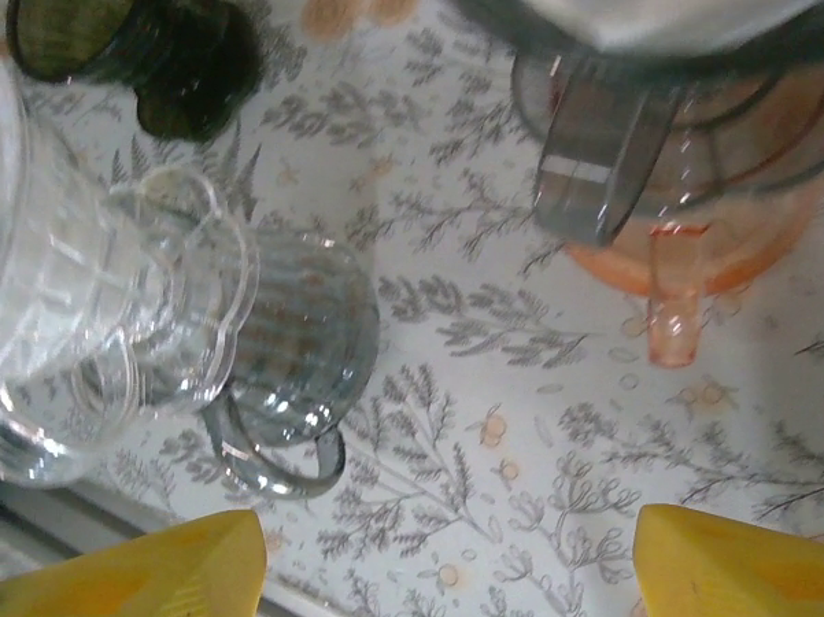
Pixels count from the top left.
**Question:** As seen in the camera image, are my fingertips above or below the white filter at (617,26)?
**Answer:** Below

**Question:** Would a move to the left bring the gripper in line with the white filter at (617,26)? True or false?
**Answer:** False

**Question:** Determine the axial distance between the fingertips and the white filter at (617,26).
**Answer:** About 0.008 m

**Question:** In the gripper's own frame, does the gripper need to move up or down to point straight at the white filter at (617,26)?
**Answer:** Up

